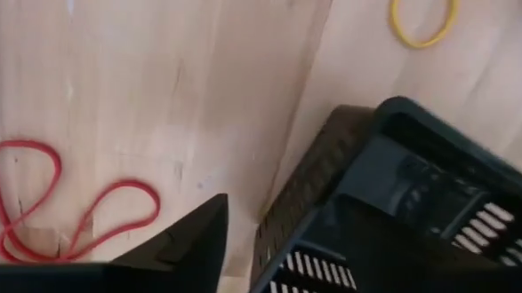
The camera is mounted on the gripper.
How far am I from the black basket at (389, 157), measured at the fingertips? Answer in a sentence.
The distance separating the black basket at (389, 157) from the fingertips is 8.3 centimetres.
